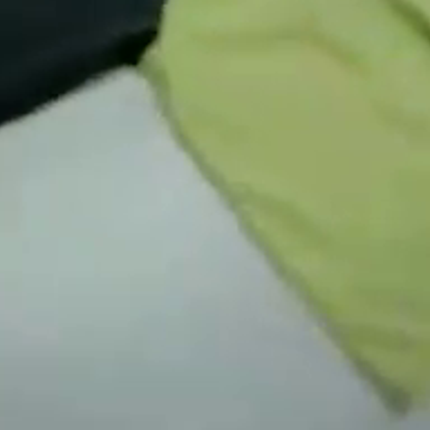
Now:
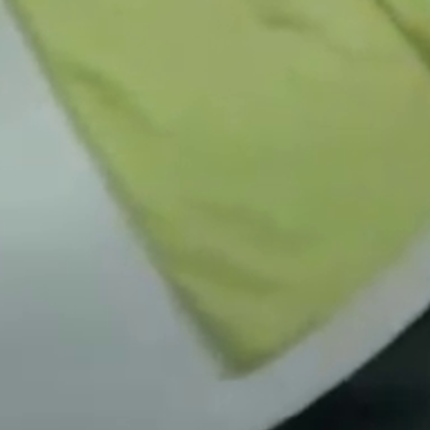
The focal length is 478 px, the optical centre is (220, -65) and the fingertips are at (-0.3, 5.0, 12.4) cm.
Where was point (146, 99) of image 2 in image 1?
[311, 213]
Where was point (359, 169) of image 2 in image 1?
out of view
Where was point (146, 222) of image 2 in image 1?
[325, 312]
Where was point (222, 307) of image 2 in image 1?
[392, 370]
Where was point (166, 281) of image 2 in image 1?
[346, 353]
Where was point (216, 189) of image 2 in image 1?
[372, 277]
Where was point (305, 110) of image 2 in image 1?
[429, 201]
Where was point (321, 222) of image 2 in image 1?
out of view
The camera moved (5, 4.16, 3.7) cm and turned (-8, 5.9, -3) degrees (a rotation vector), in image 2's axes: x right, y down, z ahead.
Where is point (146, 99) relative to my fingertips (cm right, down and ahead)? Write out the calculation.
In image 1: (311, 213)
Lens distortion: too large to triangulate
Depth ≈ 20.2 cm
Right of the camera ≈ -3.3 cm
Down from the camera ≈ 7.3 cm
From the fingertips = (right, down, depth) − fingertips = (-3.3, 7.3, 20.2) − (-0.3, 5.0, 12.4) = (-3.0, 2.3, 7.8) cm
Would the fingertips close on that exact spot? no
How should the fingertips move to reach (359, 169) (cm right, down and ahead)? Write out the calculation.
In image 1: out of view, so can't triangulate
Depth ≈ 20.5 cm
Right of the camera ≈ 6.8 cm
Down from the camera ≈ 11.3 cm
From the fingertips = (right, down, depth) − fingertips = (6.8, 11.3, 20.5) − (-0.3, 5.0, 12.4) = (7.1, 6.3, 8.1) cm
Would the fingertips close on that exact spot? no
